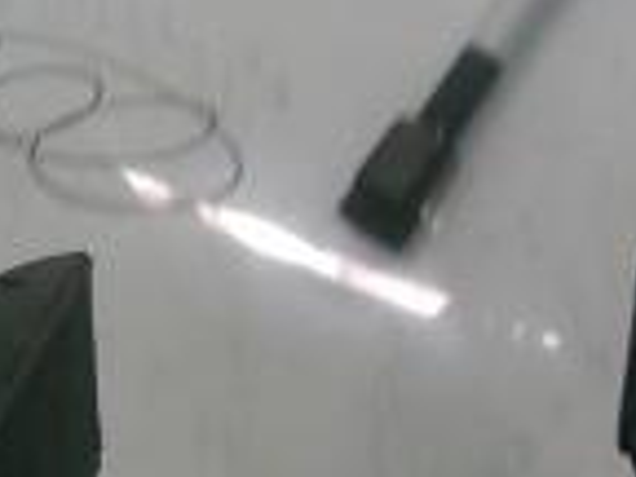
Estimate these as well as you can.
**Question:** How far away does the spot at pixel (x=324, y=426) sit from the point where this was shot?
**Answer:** 205 mm

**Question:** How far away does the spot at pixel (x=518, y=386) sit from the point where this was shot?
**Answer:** 197 mm

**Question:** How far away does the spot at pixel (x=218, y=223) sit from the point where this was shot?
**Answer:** 224 mm

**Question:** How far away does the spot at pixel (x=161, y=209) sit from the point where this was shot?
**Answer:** 228 mm

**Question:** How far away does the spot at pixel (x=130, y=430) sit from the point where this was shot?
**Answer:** 216 mm

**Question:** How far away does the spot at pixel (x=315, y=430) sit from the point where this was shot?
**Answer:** 205 mm

